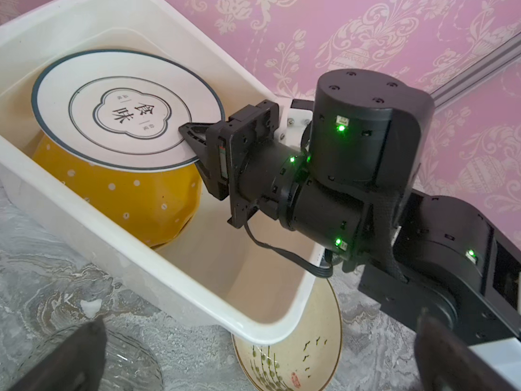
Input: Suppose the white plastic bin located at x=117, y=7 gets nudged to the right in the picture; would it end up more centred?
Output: Yes.
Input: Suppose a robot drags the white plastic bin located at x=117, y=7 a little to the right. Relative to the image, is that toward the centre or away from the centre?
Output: Toward the centre.
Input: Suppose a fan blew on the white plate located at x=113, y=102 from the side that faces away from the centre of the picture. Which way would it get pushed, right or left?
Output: Right.
